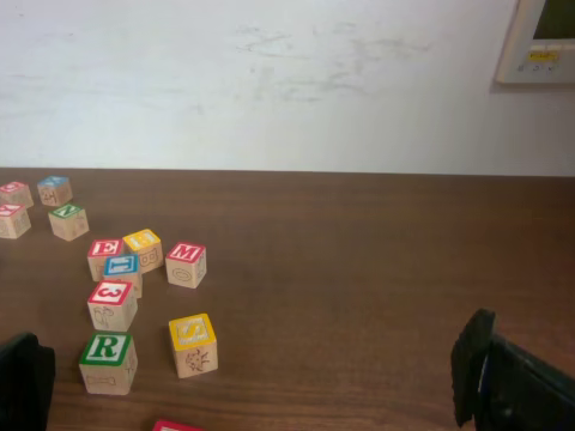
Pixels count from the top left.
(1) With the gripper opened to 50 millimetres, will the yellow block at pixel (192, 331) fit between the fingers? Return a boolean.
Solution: True
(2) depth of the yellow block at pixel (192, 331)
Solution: 289 millimetres
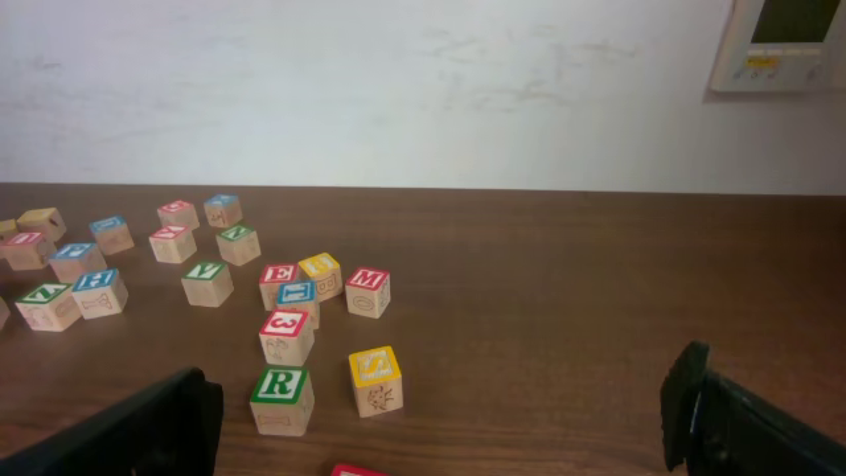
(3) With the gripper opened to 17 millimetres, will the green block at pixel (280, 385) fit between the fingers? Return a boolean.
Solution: False
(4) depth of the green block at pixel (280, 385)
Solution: 275 millimetres
